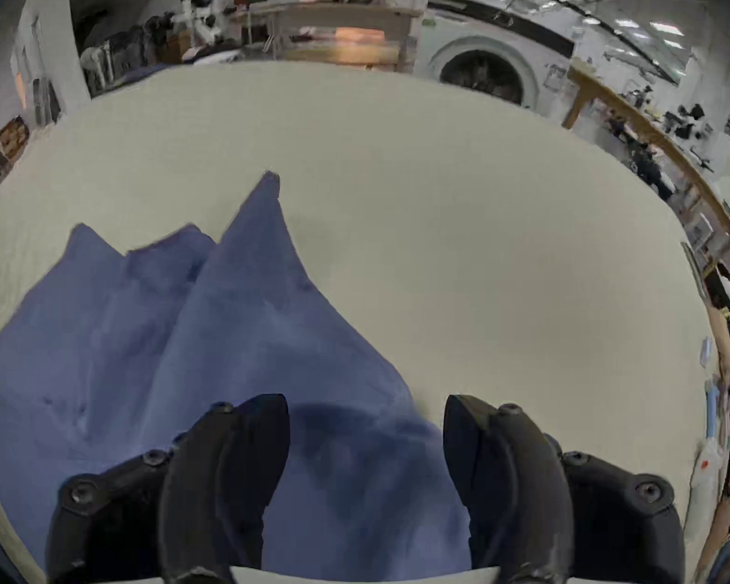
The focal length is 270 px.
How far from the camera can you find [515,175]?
10.71 inches

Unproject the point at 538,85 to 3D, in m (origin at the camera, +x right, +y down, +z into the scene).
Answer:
(0.668, -0.782, 0.659)

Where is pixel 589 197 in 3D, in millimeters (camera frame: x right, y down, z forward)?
(331, -134, 282)

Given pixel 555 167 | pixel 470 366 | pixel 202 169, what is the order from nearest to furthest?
1. pixel 470 366
2. pixel 202 169
3. pixel 555 167

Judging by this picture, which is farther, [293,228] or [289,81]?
[289,81]

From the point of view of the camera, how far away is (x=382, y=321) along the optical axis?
16.7 centimetres

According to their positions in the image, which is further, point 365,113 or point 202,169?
point 365,113

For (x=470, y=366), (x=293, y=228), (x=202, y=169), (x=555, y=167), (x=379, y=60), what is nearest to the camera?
(x=470, y=366)

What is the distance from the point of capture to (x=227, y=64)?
497mm

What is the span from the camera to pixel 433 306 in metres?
0.175

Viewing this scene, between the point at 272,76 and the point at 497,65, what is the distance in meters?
0.870

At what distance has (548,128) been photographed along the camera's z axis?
1.354 ft

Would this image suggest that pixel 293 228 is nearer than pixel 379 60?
Yes

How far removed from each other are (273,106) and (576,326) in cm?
45.9

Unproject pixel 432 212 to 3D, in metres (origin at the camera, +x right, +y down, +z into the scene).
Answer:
(0.059, -0.068, 0.218)

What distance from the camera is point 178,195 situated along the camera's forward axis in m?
0.208

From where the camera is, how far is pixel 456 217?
219 mm

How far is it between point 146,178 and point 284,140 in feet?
0.565

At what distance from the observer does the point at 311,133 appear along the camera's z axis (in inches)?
10.77

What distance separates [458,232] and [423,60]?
3.425 feet

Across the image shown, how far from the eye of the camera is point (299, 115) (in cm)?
30.0

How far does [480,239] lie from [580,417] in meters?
0.167

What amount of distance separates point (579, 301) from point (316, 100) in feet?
1.413
